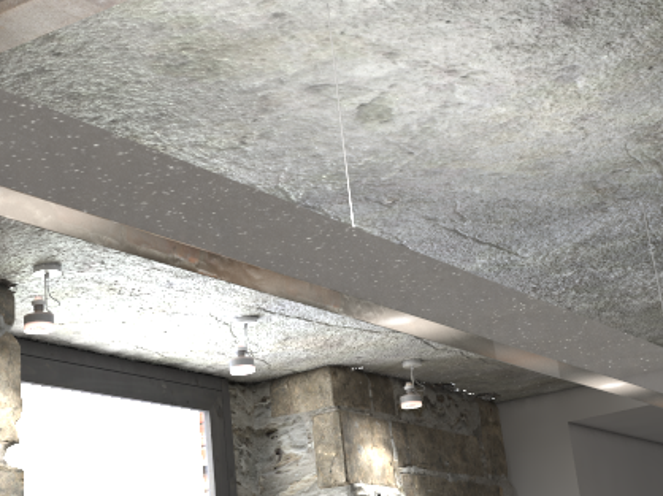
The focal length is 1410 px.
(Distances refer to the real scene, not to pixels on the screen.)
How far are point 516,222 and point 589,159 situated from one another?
458 millimetres

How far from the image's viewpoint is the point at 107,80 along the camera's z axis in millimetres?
2507

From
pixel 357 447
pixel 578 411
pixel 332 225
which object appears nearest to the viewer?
pixel 332 225

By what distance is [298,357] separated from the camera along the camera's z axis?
489 cm

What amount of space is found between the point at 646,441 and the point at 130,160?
5481 mm

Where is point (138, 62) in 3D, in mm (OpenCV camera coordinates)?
(-339, -326, 2449)

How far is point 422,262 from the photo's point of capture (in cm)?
230

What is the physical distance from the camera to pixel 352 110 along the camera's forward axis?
2771mm

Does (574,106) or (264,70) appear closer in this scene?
(264,70)

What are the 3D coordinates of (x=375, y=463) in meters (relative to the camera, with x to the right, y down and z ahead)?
(0.15, 0.76, 5.11)

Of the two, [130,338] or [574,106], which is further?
[130,338]

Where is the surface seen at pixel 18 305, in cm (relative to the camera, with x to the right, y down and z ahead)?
(-86, 15, 388)

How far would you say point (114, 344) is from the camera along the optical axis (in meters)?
4.43

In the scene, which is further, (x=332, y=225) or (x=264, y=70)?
(x=264, y=70)

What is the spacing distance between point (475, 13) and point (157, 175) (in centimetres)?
88

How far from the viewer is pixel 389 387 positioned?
5342mm

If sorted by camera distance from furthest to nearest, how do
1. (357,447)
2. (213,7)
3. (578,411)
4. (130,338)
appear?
(578,411) → (357,447) → (130,338) → (213,7)

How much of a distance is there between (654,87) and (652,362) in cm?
67

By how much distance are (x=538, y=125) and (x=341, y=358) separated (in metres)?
2.16

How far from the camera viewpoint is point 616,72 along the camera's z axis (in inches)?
107

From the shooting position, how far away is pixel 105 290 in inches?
151

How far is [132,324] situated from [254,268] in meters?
2.39

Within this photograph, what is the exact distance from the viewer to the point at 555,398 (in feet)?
19.8
